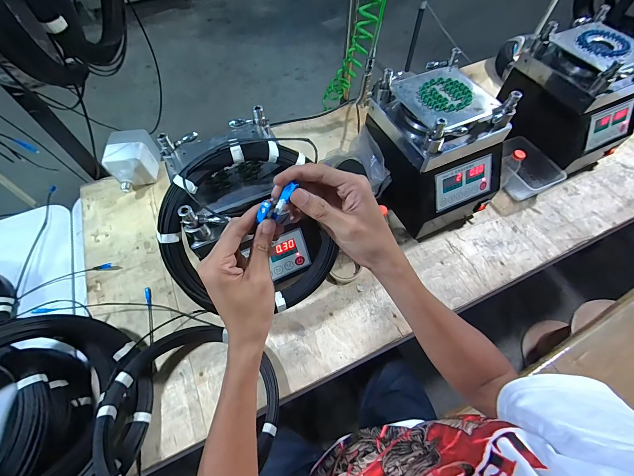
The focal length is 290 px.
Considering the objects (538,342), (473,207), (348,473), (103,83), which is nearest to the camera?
(348,473)

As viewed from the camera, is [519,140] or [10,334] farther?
[519,140]

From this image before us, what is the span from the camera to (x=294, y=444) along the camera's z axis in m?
0.629

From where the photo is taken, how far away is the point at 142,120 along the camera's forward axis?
7.766 ft

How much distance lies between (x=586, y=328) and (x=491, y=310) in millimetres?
578

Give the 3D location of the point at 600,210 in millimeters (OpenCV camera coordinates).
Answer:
(755, -73, 762)

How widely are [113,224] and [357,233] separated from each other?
0.753m

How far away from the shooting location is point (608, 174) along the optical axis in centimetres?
81.8

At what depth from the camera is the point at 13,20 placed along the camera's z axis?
1.560 ft

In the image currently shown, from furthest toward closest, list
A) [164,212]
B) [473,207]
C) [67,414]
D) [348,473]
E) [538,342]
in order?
[538,342] > [473,207] > [67,414] > [164,212] > [348,473]

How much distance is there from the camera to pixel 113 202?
2.624 feet

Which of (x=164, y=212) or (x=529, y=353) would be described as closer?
(x=164, y=212)

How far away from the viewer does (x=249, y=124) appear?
547 mm

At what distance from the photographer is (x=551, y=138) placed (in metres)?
0.822

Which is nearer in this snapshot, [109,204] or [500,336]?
[109,204]

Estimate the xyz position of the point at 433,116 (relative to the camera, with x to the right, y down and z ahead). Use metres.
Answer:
(0.228, -0.239, 0.559)

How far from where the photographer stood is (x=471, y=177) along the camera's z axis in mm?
634

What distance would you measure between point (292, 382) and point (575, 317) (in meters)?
1.170

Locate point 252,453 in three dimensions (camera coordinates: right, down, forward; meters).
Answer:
(-0.071, 0.241, 0.318)

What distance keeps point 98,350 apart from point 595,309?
5.198 ft

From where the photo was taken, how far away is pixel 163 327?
0.623 m

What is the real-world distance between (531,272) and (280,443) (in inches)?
27.65

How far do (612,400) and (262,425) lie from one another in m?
0.467
